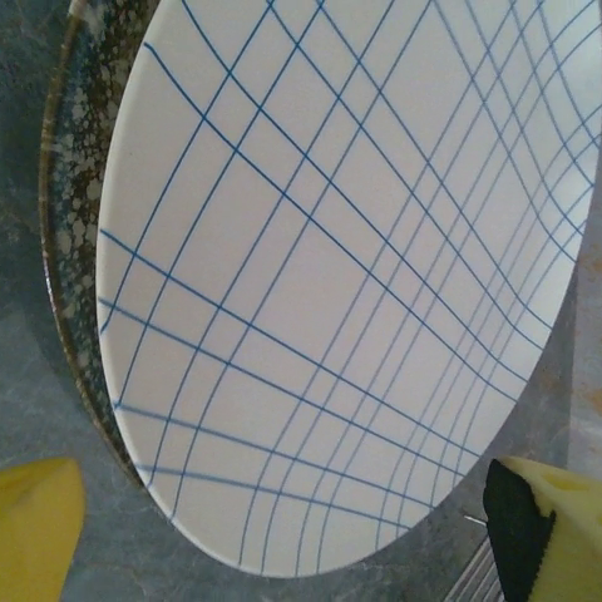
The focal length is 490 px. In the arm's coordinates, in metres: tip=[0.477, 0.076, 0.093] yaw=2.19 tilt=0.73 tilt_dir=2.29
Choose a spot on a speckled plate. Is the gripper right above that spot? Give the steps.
Speckled plate: pixel (104, 30)
Going straight down, the gripper lands at: (165, 391)
Gap right in the image ≈ 0.002 m
Gap up in the image ≈ 0.083 m
Image right, in the arm's axes = (cos(yaw), sin(yaw)) = (cos(2.19), sin(2.19)) = (-0.580, 0.814)
Image up, in the arm's axes = (-sin(yaw), cos(yaw)) = (-0.814, -0.580)
Move = gap right · image right + gap up · image up = 0.002 · (-0.580, 0.814) + 0.083 · (-0.814, -0.580) = (-0.069, -0.047) m
Goal = tip + move = (0.477, 0.076) + (-0.069, -0.047) = (0.408, 0.029) m
Length of the move = √((-0.069)² + (-0.047)²) = 0.083 m
Lined up (within 0.02 m)? 0.083 ≥ 0.02, so no
